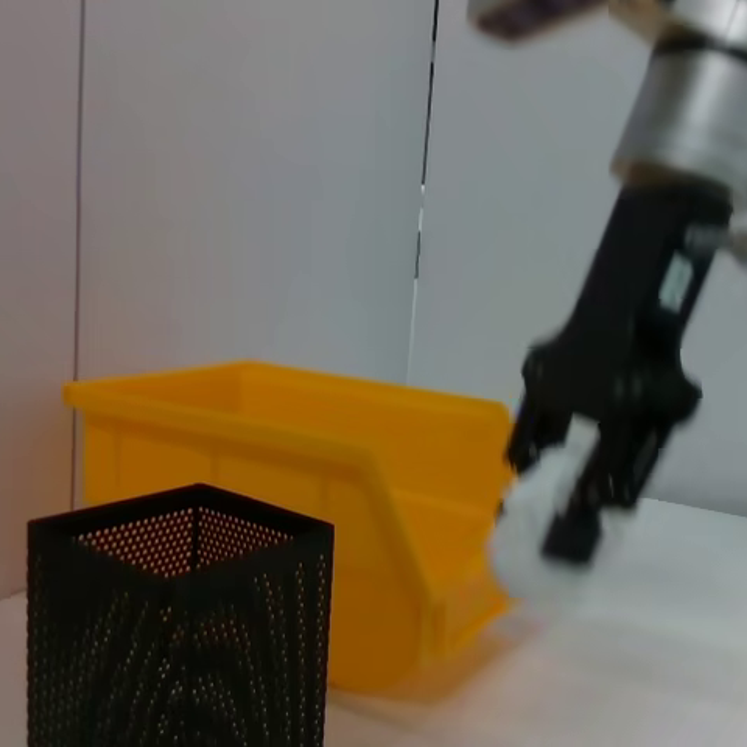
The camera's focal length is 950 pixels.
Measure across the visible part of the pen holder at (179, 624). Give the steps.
True size ~ 9.6 cm
Edges: (27, 615), (329, 615)
Size in the image = 329 - 27 = 302 px
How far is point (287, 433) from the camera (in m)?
0.41
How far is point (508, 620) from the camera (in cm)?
52.9
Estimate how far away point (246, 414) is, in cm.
58.1
